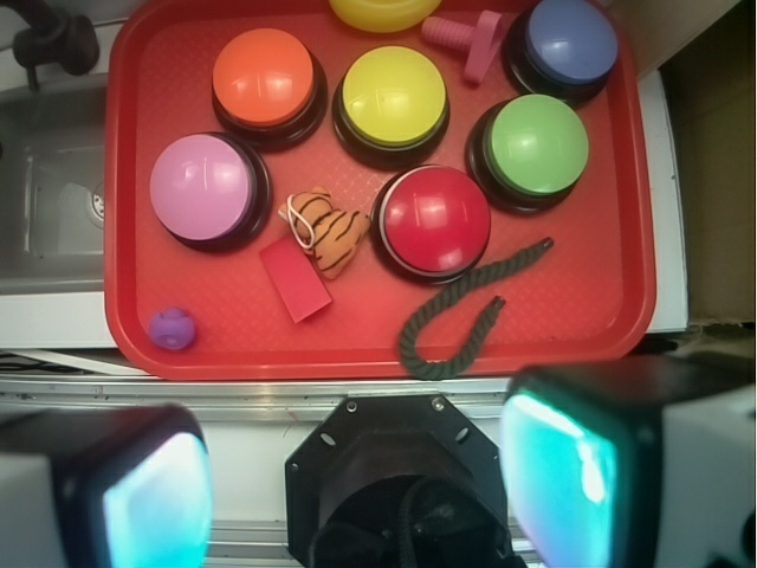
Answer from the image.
Would the red tray at pixel (x=603, y=295) mostly fit inside a crop of the image's left half?

no

Which direction, right or left, would a camera pan that heads away from the red tray at pixel (x=603, y=295)?

left

Suppose a bug flipped the camera feed horizontally. Would the red button at pixel (x=434, y=218) then show up to the left or right of the red wedge block at pixel (x=295, y=279)?

left

In standard image pixel coordinates, would the check x(the red wedge block at pixel (x=295, y=279)) > x(the red button at pixel (x=434, y=218)) pass?

no

